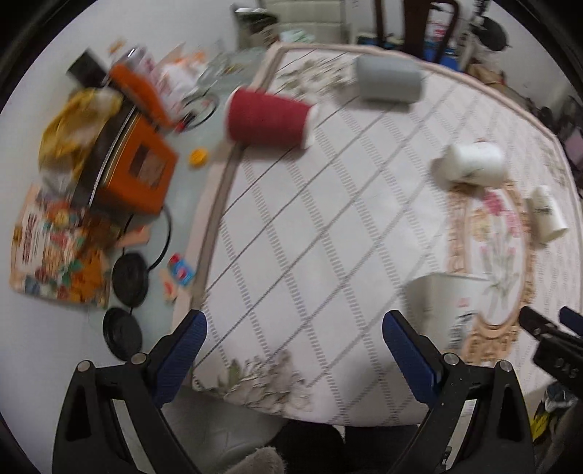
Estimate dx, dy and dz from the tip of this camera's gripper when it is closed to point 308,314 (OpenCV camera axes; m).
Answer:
(0.018, 0.043, 0.122)

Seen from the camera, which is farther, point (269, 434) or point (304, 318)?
point (269, 434)

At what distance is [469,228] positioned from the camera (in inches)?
9.68

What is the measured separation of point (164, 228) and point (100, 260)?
0.15m

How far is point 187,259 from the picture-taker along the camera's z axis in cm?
28.8

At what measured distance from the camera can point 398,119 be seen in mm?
296

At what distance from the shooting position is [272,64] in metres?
0.36

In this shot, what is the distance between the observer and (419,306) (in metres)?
0.24

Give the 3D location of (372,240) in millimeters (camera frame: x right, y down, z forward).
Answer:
(97, -8, 262)

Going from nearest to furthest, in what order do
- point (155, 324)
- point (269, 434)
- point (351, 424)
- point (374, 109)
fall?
point (351, 424) < point (155, 324) < point (374, 109) < point (269, 434)

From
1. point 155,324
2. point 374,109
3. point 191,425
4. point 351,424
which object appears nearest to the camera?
point 351,424

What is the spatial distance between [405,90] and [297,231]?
0.28 m

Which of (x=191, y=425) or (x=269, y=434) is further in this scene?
(x=269, y=434)

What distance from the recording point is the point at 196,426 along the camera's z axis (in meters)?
0.35

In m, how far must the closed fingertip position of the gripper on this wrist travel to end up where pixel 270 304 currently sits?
0.14

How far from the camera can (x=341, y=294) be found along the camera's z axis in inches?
9.96

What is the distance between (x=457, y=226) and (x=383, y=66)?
10.36 inches

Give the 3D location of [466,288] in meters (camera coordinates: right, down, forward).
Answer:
(0.174, 0.042, 0.172)

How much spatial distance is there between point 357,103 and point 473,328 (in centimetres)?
39.1

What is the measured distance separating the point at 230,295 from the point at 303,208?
0.14 meters

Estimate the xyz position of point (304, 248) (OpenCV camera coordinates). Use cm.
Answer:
(1.4, 0.1, 27.0)

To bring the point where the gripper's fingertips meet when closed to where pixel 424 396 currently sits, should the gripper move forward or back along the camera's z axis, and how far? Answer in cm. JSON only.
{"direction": "back", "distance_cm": 6.9}

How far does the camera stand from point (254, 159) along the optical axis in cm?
30.8

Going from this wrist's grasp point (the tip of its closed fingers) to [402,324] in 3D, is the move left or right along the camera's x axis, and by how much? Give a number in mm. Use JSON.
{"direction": "right", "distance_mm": 54}

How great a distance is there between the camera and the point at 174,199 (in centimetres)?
31.9

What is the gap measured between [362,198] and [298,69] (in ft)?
1.04

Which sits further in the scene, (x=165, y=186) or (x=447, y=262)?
(x=165, y=186)
